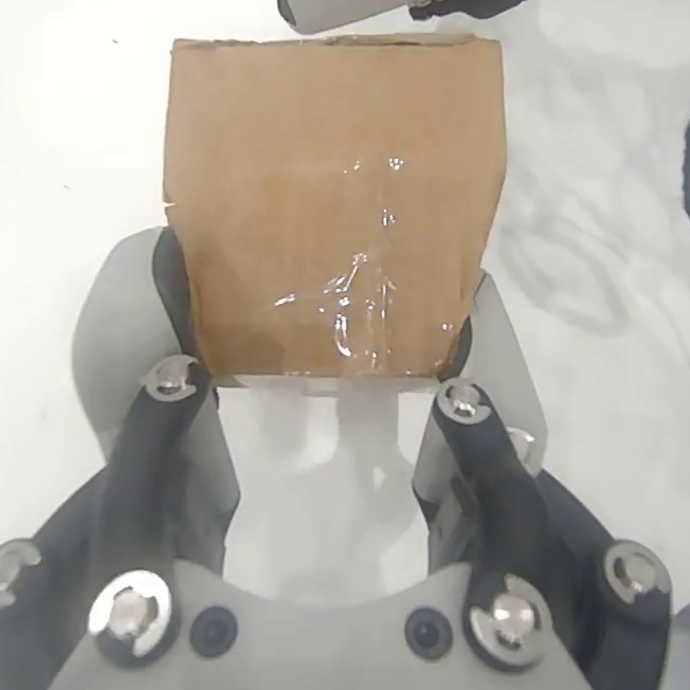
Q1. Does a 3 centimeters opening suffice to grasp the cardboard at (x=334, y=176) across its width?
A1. No

